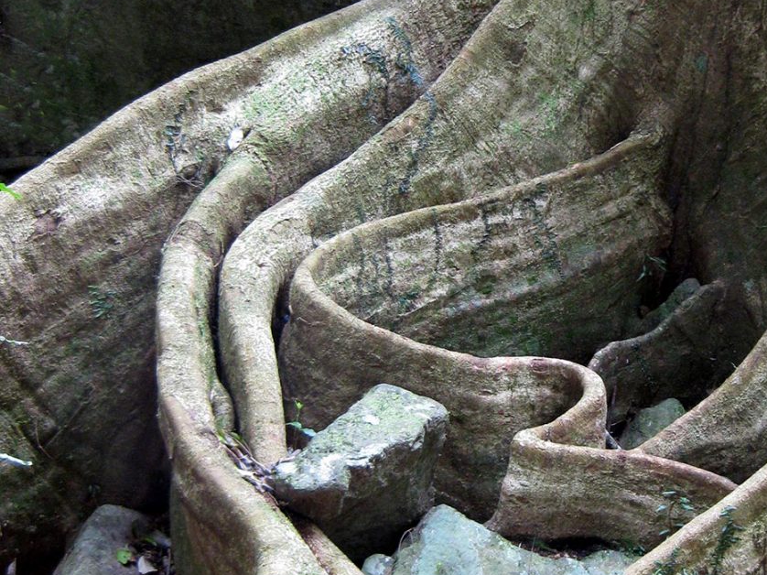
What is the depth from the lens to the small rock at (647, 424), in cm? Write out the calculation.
Edges: (618, 443), (678, 400)
Physical size across the line of sight ≈ 27.8 cm
Size in pixels = √((678 - 618)² + (443 - 400)²) = 74 px
Focal length ≈ 1150 px
Depth = focal length · physical size / size in pixels = 1150 · 27.8 / 74 = 432.0 cm
